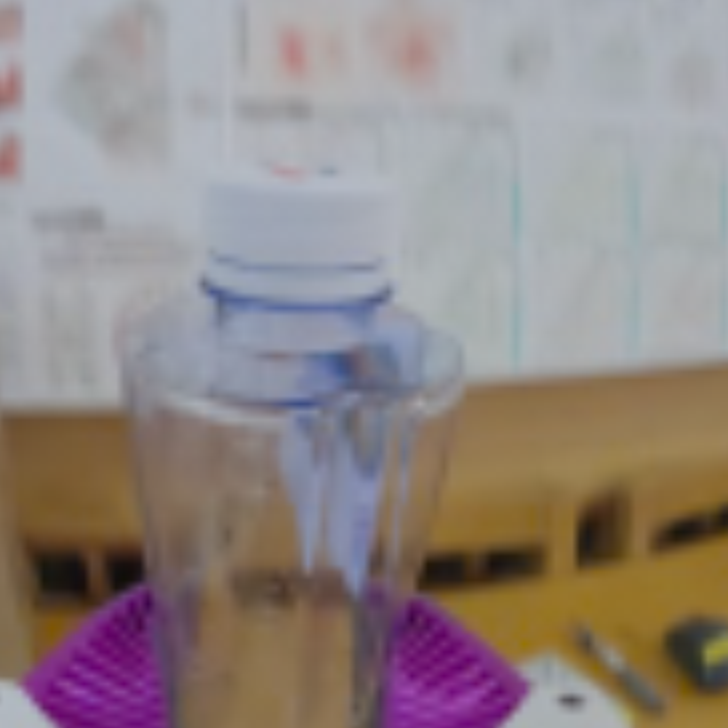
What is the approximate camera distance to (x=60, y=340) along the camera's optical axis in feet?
1.811

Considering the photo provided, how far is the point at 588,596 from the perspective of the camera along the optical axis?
1.995 ft

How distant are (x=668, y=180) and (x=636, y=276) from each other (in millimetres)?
101

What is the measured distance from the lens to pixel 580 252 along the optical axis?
0.627 metres

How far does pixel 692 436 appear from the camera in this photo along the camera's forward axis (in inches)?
28.06

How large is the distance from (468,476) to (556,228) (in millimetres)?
245

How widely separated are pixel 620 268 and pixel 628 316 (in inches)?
1.88

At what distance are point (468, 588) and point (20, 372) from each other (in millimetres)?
457

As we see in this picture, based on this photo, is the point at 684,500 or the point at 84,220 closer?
the point at 84,220

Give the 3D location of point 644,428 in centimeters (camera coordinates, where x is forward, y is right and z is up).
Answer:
(69.7, 29.7, -7.1)

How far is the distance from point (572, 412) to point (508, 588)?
182 millimetres

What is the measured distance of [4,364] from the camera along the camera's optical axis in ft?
1.788

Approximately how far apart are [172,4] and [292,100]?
5.24 inches

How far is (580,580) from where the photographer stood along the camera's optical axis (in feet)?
2.085

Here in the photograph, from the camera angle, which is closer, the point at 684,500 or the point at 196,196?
the point at 196,196

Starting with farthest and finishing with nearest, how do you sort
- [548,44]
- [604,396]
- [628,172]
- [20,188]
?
[604,396] > [628,172] > [548,44] > [20,188]

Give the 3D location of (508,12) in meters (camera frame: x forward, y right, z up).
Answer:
(0.569, 0.139, 0.313)

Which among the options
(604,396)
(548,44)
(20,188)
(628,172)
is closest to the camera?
(20,188)

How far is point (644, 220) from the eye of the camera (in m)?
0.632

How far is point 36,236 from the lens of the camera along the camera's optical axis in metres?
0.532

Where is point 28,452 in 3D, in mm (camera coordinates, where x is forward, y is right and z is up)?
(588, -305, -86)

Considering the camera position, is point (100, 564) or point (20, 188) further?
point (100, 564)

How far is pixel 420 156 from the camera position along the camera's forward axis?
0.582m
